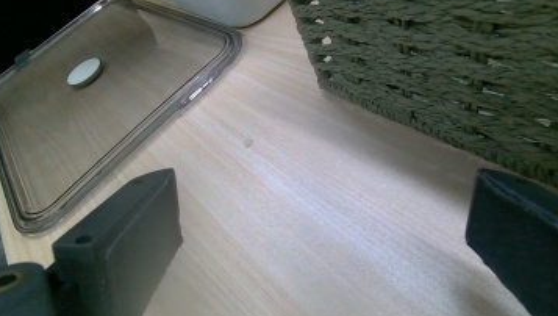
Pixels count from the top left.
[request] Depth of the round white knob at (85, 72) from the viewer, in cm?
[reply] 32.5 cm
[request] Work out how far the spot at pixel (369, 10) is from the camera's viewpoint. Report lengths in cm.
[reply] 12.6 cm
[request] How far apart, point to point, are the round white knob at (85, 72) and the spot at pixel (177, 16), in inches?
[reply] 4.0 in
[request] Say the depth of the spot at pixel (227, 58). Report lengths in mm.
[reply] 252 mm
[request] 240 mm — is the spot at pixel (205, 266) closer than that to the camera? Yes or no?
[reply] Yes
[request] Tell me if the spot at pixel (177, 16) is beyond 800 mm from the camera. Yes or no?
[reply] No
